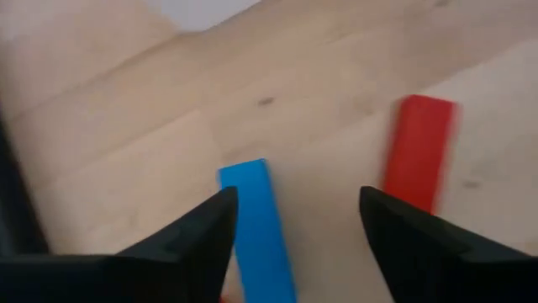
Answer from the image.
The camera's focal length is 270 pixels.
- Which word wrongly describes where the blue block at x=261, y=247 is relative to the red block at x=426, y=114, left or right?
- Right
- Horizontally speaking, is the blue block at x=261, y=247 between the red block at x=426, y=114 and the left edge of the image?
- Yes
